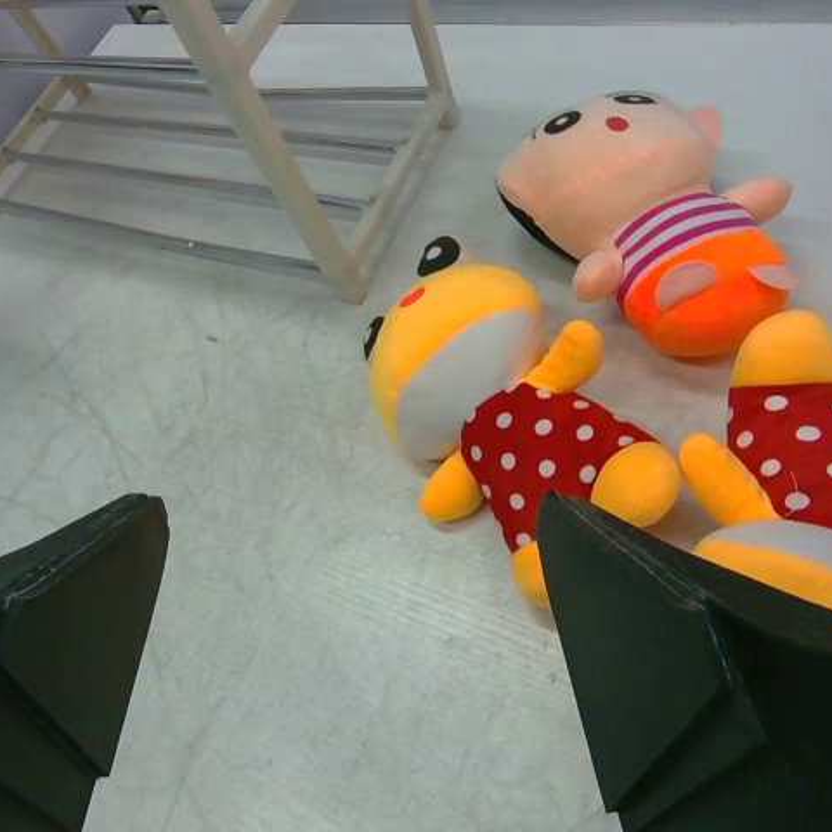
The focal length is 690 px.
> Would someone who claims the yellow-orange stuffed toy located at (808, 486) lies left of the image centre be mistaken?
A: no B: yes
B
> Would a gripper nudging the yellow-orange stuffed toy straight to the image's closest side edge push it left or right?
A: right B: left
A
